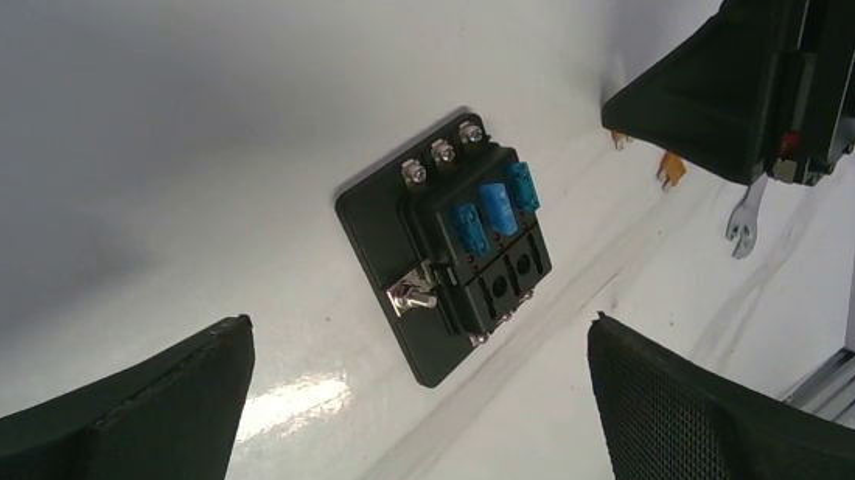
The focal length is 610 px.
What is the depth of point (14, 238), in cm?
14.4
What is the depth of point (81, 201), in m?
0.152
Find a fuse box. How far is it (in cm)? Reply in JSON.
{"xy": [459, 257], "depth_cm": 21.6}
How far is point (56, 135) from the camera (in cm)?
14.7
